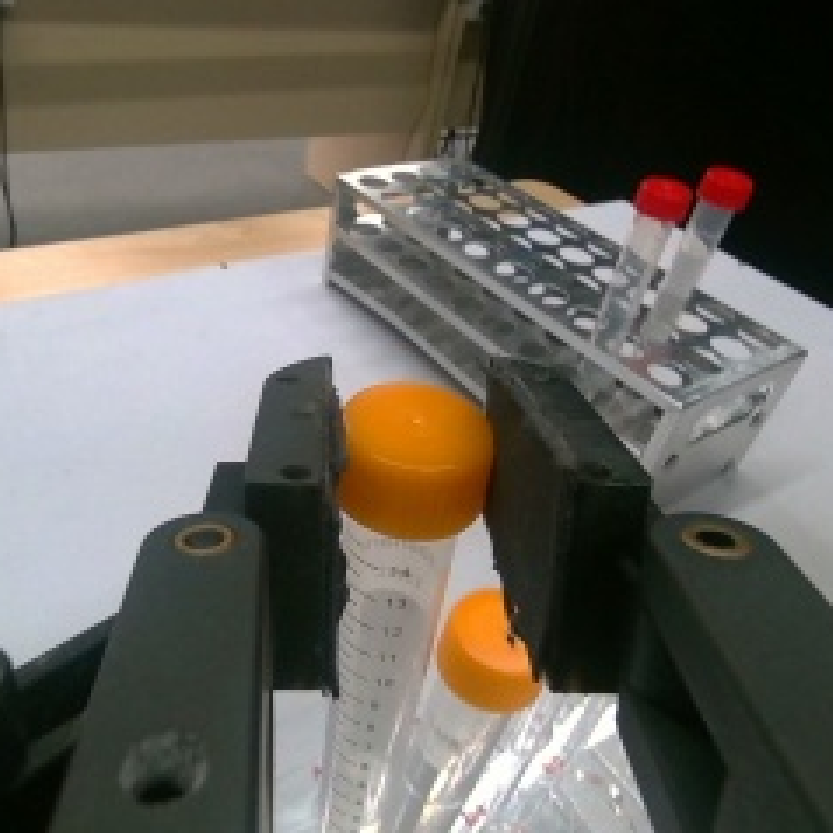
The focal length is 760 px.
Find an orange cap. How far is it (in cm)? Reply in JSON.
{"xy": [411, 488], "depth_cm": 9.1}
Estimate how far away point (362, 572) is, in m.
0.098
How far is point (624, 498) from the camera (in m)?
0.072
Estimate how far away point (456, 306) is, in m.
0.401
